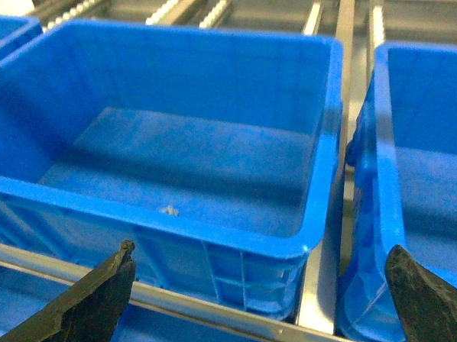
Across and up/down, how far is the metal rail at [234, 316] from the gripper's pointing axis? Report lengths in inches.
left by 0.3, then down by 8.0
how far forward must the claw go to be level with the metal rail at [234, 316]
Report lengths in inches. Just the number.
5.2
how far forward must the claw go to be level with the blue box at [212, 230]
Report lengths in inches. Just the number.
3.5
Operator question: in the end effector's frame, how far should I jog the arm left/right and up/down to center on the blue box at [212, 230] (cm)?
left by 2.3, then down by 5.8
